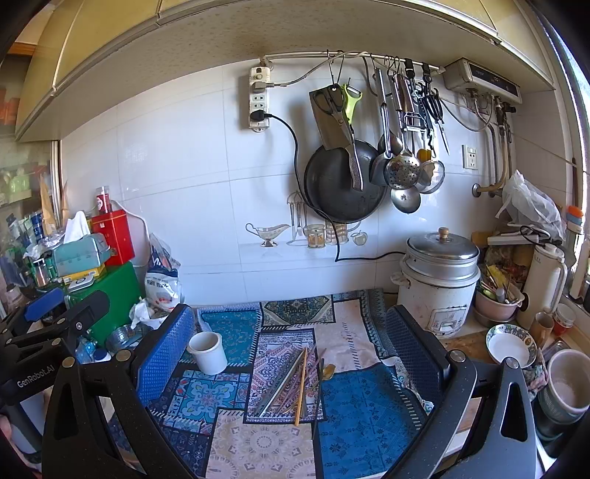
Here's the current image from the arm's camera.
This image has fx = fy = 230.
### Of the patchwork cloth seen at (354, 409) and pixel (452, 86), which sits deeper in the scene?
That would be pixel (452, 86).

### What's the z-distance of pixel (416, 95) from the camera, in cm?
It's about 45.4 centimeters away.

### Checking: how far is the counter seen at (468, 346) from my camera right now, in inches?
Depth: 17.0 inches.

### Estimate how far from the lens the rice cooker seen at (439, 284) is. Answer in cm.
Somewhere near 45.5 centimeters.

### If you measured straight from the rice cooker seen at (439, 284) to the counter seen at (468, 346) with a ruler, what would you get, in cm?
Estimated: 23.3 centimeters.

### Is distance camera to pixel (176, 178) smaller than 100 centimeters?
yes

